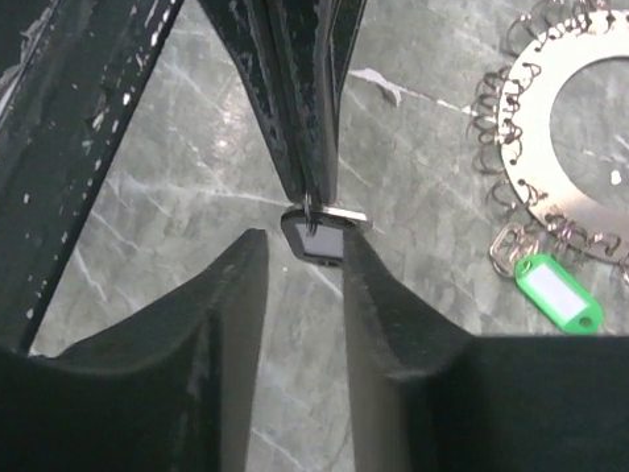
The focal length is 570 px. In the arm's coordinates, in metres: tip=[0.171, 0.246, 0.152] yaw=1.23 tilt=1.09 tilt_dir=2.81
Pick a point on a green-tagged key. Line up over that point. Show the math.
Green-tagged key: at (547, 282)
Spot straight below the gripper: (315, 274)
Error right in the picture ≈ 0.115 m
Error up in the picture ≈ -0.005 m
Picture right, in the arm's axes = (cos(yaw), sin(yaw)) = (cos(1.23), sin(1.23)) = (0.334, 0.942)
Picture up, in the arm's axes = (-sin(yaw), cos(yaw)) = (-0.942, 0.334)
Move = error right * picture right + error up * picture up = 0.115 * (0.334, 0.942) + (-0.005) * (-0.942, 0.334) = (0.043, 0.107) m
Goal = tip + move = (0.171, 0.246) + (0.043, 0.107) = (0.214, 0.353) m
Distance to move = sqrt(0.043^2 + 0.107^2) = 0.115 m
Already lined up (within 0.02 m)? 0.115 >= 0.02, so no
